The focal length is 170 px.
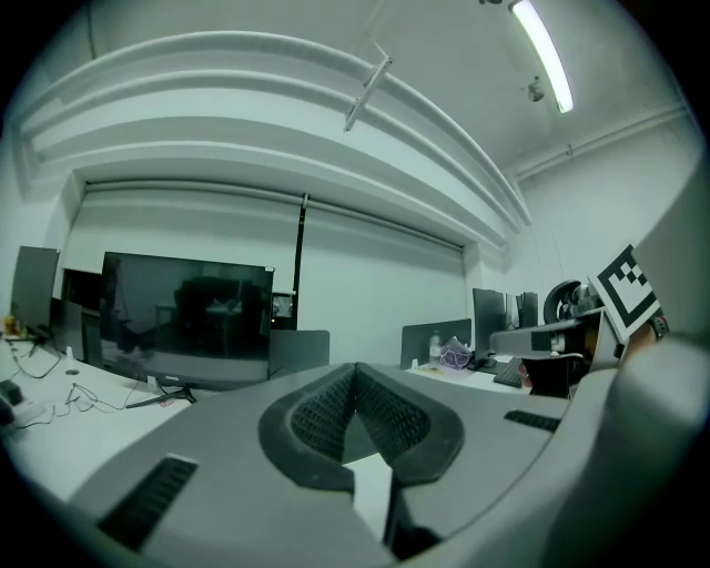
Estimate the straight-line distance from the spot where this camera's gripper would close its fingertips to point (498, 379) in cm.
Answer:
91.6

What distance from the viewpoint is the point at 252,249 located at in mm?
869

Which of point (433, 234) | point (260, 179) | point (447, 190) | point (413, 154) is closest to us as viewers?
point (260, 179)

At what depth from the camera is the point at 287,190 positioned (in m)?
0.964

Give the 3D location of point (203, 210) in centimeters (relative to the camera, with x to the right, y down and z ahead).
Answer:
(-89.9, -42.6, 75.6)

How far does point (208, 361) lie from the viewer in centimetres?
38.2

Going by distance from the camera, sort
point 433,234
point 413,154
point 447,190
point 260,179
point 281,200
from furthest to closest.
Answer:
point 433,234 > point 447,190 > point 413,154 > point 281,200 > point 260,179

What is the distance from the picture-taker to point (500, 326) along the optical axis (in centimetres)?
86.2

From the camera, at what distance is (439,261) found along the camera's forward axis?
1577 mm

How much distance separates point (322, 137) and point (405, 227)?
3.077 ft

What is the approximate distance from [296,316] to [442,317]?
4.173ft

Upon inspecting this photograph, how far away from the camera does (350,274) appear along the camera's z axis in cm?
111.4

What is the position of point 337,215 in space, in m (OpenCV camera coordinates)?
(-0.121, -0.469, 1.147)

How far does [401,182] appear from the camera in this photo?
1.144 m

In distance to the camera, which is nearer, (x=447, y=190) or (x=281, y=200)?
(x=281, y=200)

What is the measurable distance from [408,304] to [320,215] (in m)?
0.938

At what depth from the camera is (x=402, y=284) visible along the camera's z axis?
4.263 feet

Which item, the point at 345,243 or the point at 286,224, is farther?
the point at 345,243

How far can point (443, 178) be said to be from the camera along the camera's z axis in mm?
1299

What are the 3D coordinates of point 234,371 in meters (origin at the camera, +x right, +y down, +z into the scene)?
(-0.368, 0.275, 0.416)

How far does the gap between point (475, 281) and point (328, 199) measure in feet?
5.593

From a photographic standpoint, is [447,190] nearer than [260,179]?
No

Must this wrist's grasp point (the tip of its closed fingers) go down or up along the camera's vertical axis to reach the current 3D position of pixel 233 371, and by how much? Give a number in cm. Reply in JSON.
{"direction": "down", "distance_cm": 22.1}

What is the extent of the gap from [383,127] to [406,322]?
1305mm

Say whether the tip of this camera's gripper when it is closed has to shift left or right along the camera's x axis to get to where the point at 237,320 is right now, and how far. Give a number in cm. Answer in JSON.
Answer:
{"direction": "left", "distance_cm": 35.8}

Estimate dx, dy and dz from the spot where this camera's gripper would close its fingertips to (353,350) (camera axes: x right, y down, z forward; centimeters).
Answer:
(-1.8, 38.4, 92.3)

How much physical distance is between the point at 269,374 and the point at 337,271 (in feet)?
2.398
